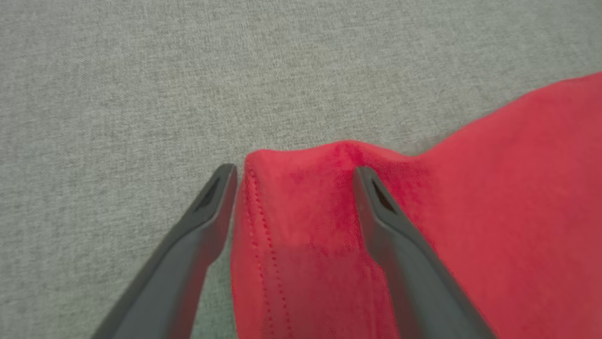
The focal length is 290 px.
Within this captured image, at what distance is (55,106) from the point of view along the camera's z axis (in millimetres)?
118

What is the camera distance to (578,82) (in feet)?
0.476

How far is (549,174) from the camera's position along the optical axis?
12.6 centimetres

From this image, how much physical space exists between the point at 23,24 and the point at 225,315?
0.171 m

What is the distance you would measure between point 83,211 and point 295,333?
89 millimetres

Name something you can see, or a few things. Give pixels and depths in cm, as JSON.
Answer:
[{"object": "stitched hem", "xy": [256, 228], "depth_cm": 10.6}]

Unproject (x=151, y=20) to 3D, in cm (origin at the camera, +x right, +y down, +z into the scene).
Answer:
(-7.5, -7.5, 13.8)

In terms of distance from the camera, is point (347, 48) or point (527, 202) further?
point (347, 48)

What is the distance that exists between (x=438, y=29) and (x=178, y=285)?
0.167 m

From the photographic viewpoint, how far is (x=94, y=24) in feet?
0.441

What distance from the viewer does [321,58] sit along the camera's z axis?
0.139 meters

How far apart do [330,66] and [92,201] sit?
117mm

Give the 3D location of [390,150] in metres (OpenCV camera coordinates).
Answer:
(0.038, -0.008, 0.125)

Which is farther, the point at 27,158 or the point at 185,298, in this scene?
the point at 27,158

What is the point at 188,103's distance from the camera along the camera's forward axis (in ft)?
0.407

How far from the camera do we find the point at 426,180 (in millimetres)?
120

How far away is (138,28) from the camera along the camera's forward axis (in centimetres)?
13.6

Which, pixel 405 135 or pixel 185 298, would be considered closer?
pixel 185 298
